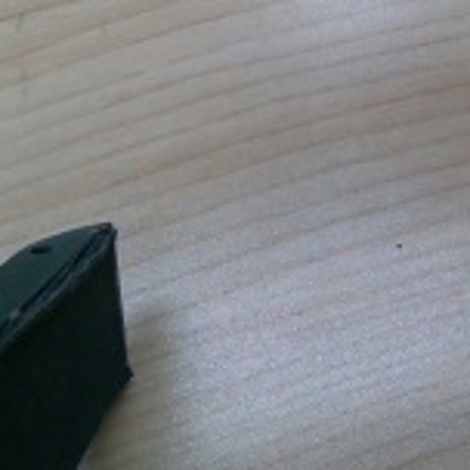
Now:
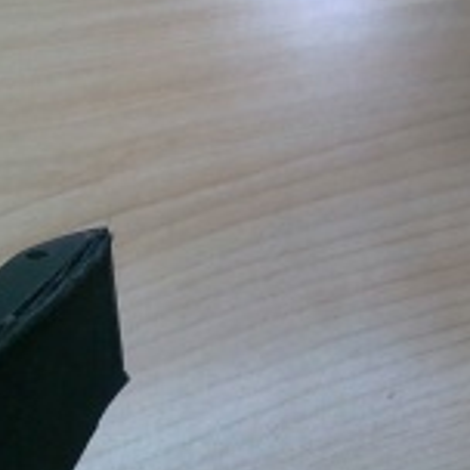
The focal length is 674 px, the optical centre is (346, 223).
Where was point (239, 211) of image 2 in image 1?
[197, 10]
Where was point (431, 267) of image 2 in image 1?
[459, 81]
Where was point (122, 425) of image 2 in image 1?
hidden
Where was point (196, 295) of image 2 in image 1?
[132, 113]
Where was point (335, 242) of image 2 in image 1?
[327, 48]
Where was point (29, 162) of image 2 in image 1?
out of view
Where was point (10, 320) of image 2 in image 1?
on the gripper
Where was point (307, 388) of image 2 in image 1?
[280, 233]
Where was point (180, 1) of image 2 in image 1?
out of view
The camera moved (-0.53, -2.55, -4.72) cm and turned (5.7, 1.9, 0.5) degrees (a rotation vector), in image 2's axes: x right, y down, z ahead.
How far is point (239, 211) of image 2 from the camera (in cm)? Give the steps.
In image 1: (197, 10)
Lens distortion: small
Without the rotation = (197, 10) rotated by (-5.7, -1.9, -0.5) degrees = (176, 82)
Parallax in y = 82 - 211 = -129 px
Pixels from centre = 82 - 223 = -141 px
Depth = (focal length × move down - pixels from centre × move ahead) / parallax = (674 × (-2.55) - (-141) × (-4.72)) / (-129) = (-1718.7 - 665.52) / (-129) = -2384.22 / (-129) = 18.5 cm
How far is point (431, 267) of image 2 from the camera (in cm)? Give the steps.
In image 1: (459, 81)
Lens distortion: small
Without the rotation = (459, 81) rotated by (-5.7, -1.9, -0.5) degrees = (434, 149)
Parallax in y = 149 - 267 = -118 px
Pixels from centre = 149 - 223 = -74 px
Depth = (focal length × move down - pixels from centre × move ahead) / parallax = (674 × (-2.55) - (-74) × (-4.72)) / (-118) = (-1718.7 - 349.28) / (-118) = -2067.98 / (-118) = 17.5 cm
